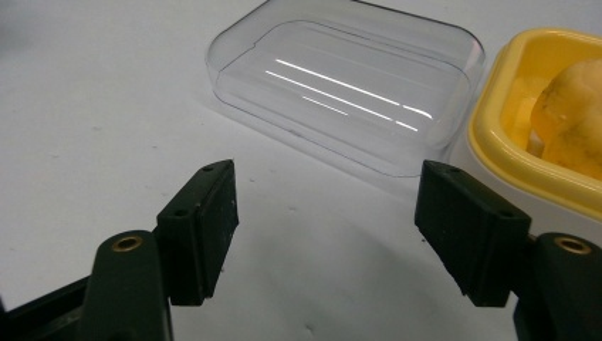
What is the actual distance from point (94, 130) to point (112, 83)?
0.124 ft

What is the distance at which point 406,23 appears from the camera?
209 mm

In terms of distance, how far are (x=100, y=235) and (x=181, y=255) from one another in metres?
0.076

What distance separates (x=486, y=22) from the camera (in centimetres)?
20.8

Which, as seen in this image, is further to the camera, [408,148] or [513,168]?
[408,148]

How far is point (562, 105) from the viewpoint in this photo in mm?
108

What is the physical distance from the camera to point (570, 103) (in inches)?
4.19

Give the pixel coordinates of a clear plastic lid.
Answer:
(348,88)

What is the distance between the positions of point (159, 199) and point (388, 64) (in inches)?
5.68

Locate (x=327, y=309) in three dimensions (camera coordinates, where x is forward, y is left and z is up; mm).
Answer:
(104, -9, -47)

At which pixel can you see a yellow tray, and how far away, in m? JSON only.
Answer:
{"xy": [511, 152], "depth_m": 0.096}

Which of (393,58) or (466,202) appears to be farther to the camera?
(393,58)

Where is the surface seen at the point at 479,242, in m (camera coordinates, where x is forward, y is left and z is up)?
(0.071, -0.042, -0.016)

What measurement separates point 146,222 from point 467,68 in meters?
0.187

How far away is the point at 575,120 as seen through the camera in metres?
0.101

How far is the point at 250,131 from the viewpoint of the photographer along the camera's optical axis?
153 millimetres

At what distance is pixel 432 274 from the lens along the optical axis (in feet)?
0.360

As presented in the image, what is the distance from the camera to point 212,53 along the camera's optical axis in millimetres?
193
